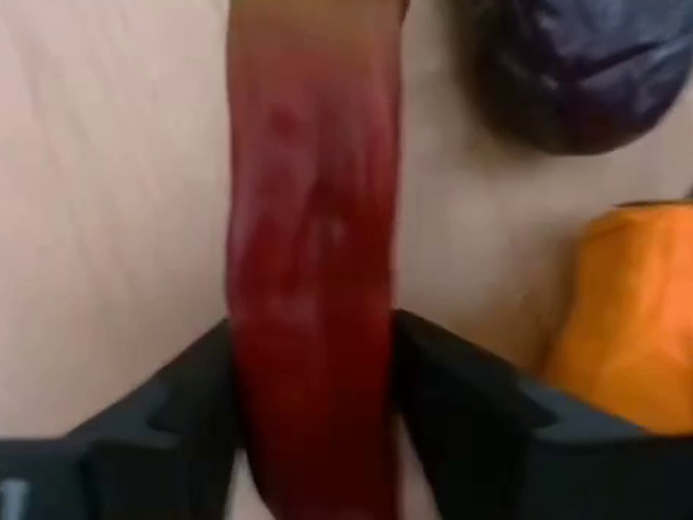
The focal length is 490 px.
In the end effector's frame, what displacement reaches the carrot at pixel (646, 312)? 5 cm right; 2 cm up; 3 cm back
